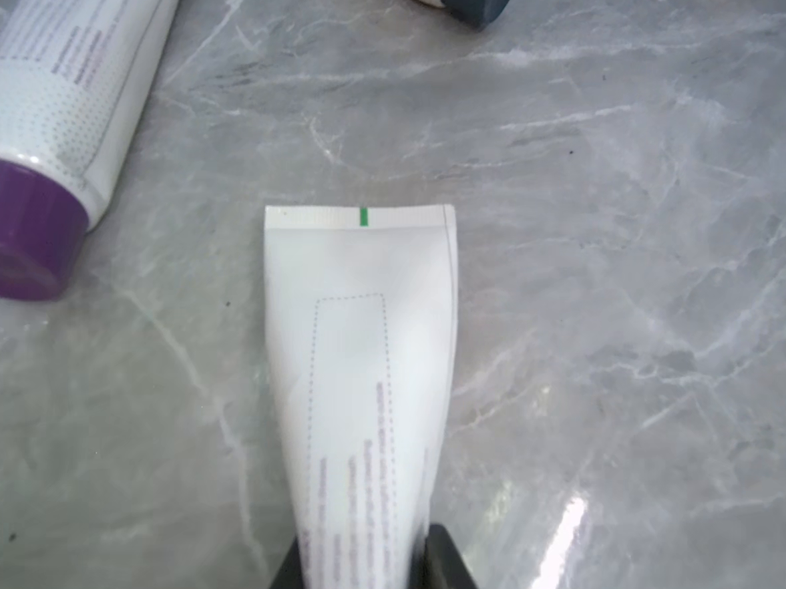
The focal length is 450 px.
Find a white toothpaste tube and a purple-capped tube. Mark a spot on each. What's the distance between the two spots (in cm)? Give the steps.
White toothpaste tube: at (365, 388), depth ≈ 9.5 cm
Purple-capped tube: at (59, 96), depth ≈ 10.8 cm
Gap across the image ≈ 9.8 cm
Depth gap = 10.8 − 9.5 = 1.3 cm
Straight-line distance = √(gap across the image² + depth gap²) = √(9.8² + 1.3²) = 9.9 cm
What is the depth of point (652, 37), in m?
0.172
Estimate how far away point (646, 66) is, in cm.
16.6
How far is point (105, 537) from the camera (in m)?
0.093
